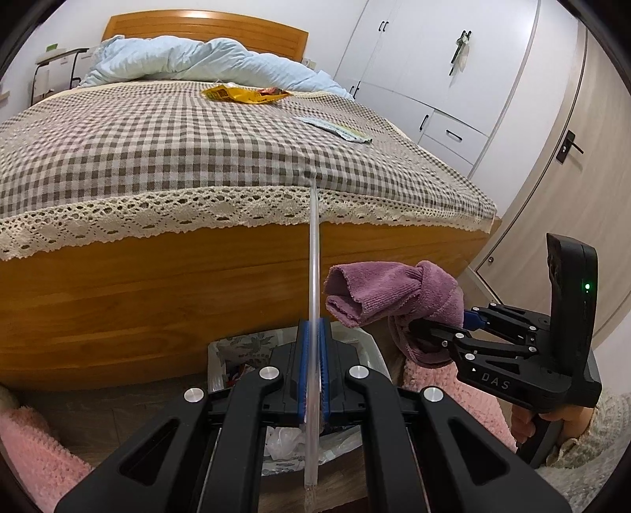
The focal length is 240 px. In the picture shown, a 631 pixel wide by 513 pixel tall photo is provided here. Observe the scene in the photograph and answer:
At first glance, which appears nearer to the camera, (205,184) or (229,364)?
(205,184)

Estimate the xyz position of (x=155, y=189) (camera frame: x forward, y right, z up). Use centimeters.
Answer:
(15.2, -12.0, 5.9)

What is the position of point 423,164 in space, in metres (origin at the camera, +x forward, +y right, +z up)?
(0.498, 0.266, 0.239)

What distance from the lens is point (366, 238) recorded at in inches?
12.46

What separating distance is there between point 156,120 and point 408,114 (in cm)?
171.7

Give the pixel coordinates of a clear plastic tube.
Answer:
(314, 245)

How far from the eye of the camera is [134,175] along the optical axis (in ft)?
0.463

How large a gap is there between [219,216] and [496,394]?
0.779 ft

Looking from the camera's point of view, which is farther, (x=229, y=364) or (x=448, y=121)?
(x=448, y=121)

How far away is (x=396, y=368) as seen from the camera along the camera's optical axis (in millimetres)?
607

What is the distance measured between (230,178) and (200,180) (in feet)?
0.081

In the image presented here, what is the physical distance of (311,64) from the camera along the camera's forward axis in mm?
1729

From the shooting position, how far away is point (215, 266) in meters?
0.225

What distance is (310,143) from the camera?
0.237m

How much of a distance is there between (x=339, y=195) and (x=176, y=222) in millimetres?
161

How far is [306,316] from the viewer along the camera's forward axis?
40.1cm

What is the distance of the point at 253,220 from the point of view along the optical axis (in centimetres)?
20.3

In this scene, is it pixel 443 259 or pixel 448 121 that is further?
pixel 448 121
